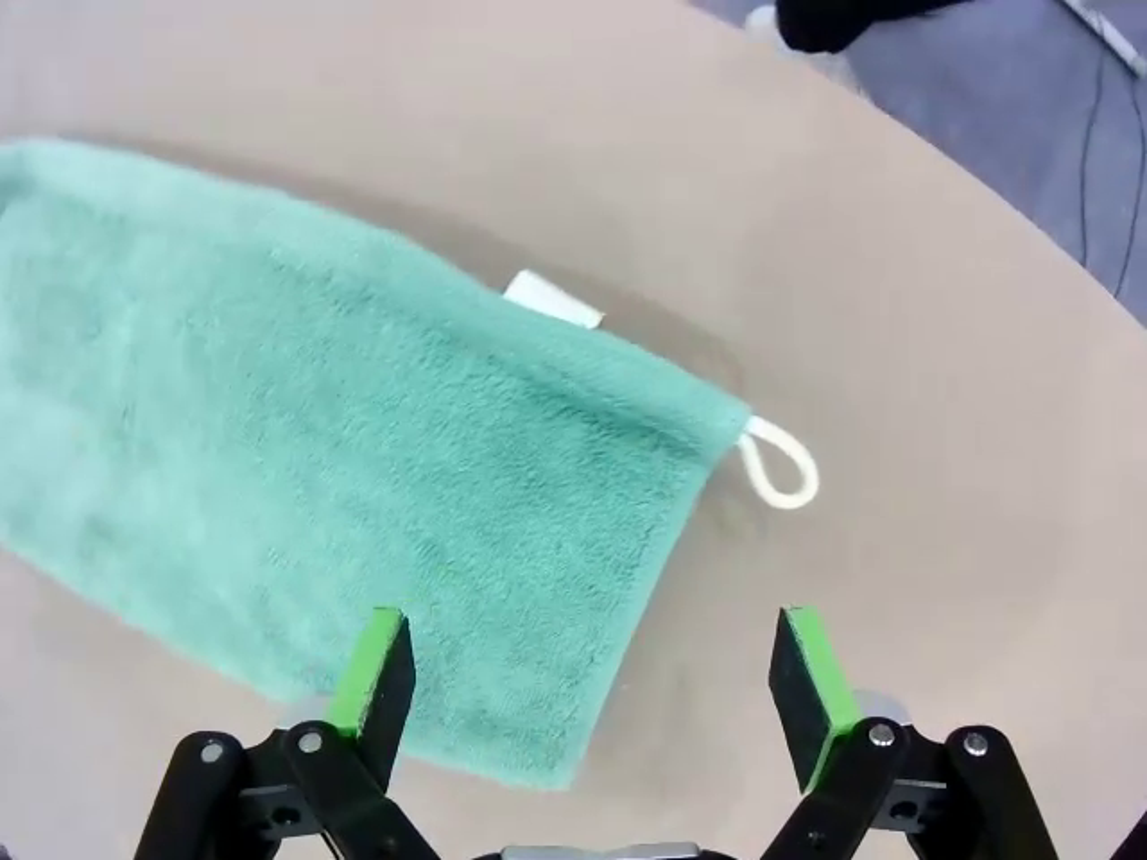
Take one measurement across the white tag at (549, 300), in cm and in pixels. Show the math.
True size ≈ 3.2 cm
Edges: (511, 281), (599, 325)
Apparent size = √((599 − 511)² + (325 − 281)²) = 98 px
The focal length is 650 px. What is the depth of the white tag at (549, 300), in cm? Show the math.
Depth = focal length × true size / apparent size = 650 × 3.2 / 98 = 21.2 cm
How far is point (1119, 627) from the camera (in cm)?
23.9
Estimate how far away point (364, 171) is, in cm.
20.1
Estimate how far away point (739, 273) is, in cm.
20.9
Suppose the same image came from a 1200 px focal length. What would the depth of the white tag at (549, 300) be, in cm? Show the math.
Depth = focal length × true size / apparent size = 1200 × 3.2 / 98 = 39.2 cm
